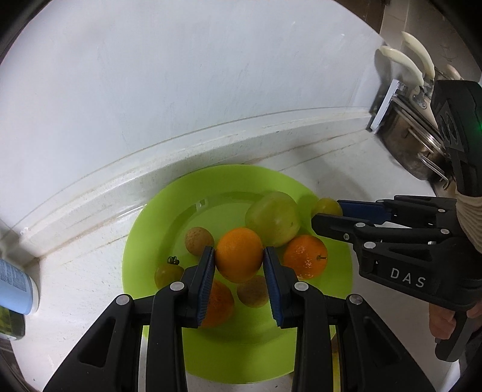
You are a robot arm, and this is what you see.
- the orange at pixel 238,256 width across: 0.029 metres
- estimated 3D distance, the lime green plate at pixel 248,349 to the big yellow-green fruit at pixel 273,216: 0.112 metres
